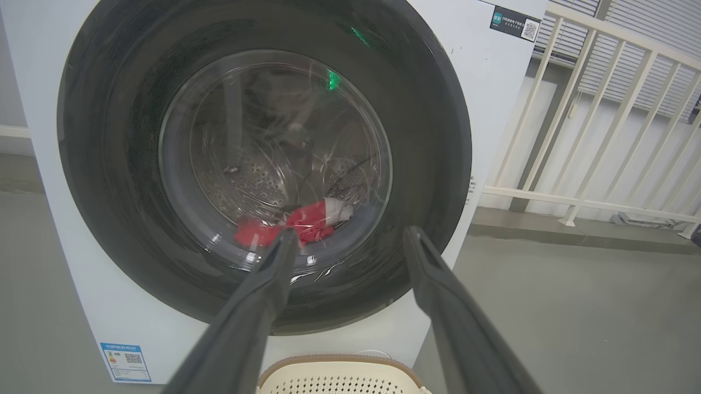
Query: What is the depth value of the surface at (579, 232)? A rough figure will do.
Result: 152 cm.
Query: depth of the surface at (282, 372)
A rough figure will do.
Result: 46 cm.
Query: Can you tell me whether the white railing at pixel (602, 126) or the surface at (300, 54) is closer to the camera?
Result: The surface at (300, 54).
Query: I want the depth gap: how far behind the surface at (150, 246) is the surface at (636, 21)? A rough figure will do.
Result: 93 cm.
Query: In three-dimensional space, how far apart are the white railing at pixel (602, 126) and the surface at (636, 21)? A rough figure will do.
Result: 54 cm.
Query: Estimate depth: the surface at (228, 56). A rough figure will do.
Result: 29 cm.
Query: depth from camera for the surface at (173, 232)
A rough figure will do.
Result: 36 cm.
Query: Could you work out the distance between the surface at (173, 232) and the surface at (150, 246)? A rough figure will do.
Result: 3 cm.
